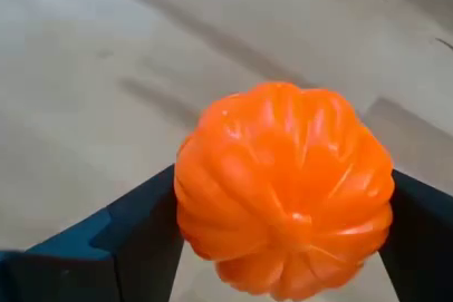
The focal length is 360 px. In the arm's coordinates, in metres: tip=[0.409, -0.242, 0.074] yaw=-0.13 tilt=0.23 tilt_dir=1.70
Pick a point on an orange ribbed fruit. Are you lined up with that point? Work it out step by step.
Orange ribbed fruit: pixel (285, 186)
Where the gripper would land: (279, 177)
Error right in the picture ≈ 0.000 m
Error up in the picture ≈ 0.008 m (measured in the arm's xy plane; from this camera angle, the point appears below the landing spot)
Picture right, in the arm's axes = (cos(yaw), sin(yaw)) = (cos(-0.13), sin(-0.13)) = (0.992, -0.130)
Picture up, in the arm's axes = (-sin(yaw), cos(yaw)) = (0.130, 0.992)
Move = error right * picture right + error up * picture up = 0.000 * (0.992, -0.130) + 0.008 * (0.130, 0.992) = (0.001, 0.008) m
Goal = tip + move = (0.409, -0.242) + (0.001, 0.008) = (0.410, -0.234) m
Length of the move = sqrt(0.001^2 + 0.008^2) = 0.008 m
Lined up (within 0.02 m)? 0.008 < 0.02, so yes
